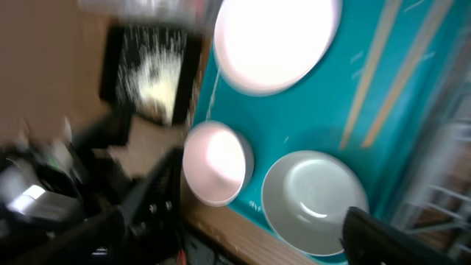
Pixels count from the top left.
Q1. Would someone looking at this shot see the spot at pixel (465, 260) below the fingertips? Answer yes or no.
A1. yes

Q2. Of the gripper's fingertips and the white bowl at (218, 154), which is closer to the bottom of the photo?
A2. the gripper's fingertips

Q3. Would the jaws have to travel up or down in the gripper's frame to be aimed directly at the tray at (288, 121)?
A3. down

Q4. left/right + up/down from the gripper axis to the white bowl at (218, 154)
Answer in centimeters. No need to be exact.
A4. left 3 centimeters; down 13 centimeters

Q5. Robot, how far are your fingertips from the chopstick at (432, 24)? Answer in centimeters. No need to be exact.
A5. 29 centimeters

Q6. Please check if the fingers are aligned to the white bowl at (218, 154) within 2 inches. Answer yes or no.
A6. no

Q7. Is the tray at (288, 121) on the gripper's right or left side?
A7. right

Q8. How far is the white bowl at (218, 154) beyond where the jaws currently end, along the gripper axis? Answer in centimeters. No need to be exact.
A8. 27 centimeters

